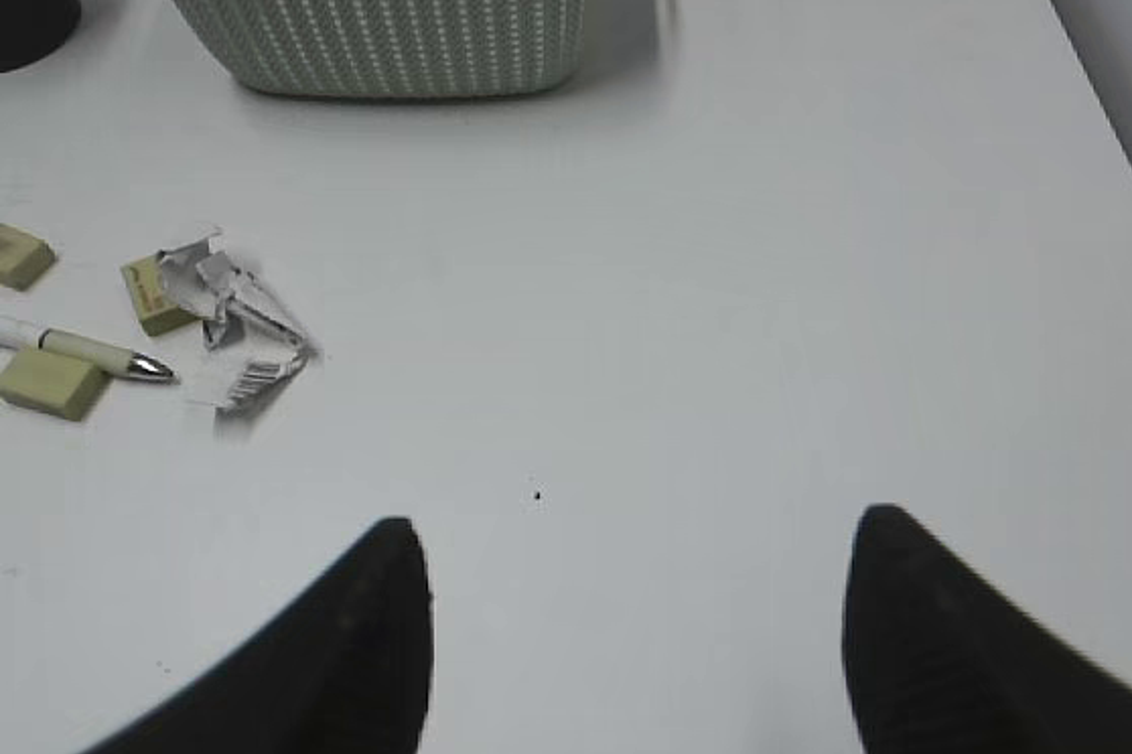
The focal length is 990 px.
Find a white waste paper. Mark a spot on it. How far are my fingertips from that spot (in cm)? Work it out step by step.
Where the fingertips would meet: at (644, 589), depth ≈ 12.1 cm
White waste paper: at (199, 276), depth ≈ 39.2 cm
Forward = object depth − fingertip depth = 39.2 − 12.1 = 27.1 cm
Right of the fingertips ≈ -17.7 cm
Down from the fingertips ≈ -6.6 cm
Distance = √(forward² + right² + down²) = √(27.1² + (-17.7)² + (-6.6)²) = 33.0 cm
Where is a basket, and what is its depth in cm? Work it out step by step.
Position in the image: (309, 13)
Edge pixels: (183, 15), (585, 15)
Size in the image = 585 − 183 = 402 px
Actual size ≈ 17.6 cm
Depth = focal length × actual size / size in the image = 990 × 17.6 / 402 = 43.3 cm
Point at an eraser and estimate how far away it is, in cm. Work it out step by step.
Position in the image: (43, 382)
Edge pixels: (44, 411), (60, 354)
Size in the image = √((60 − 44)² + (411 − 354)²) = 59 px
Actual size ≈ 2.3 cm
Depth = focal length × actual size / size in the image = 990 × 2.3 / 59 = 38.6 cm
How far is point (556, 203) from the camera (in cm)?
44.7
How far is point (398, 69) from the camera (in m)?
0.458
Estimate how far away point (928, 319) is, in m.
0.412
